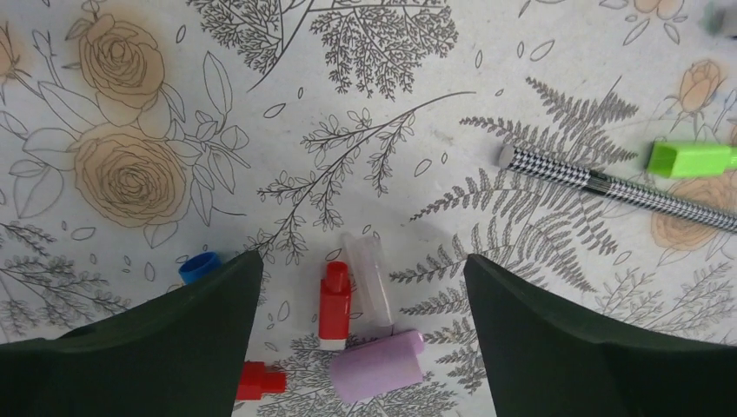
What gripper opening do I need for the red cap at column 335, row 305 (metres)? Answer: 0.013
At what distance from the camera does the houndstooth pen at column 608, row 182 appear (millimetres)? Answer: 148
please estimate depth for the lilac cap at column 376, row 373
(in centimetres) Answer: 16.1
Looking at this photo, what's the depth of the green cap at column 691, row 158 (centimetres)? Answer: 14.4
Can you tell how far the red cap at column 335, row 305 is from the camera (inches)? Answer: 6.1
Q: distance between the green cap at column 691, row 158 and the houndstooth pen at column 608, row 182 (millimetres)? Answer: 32
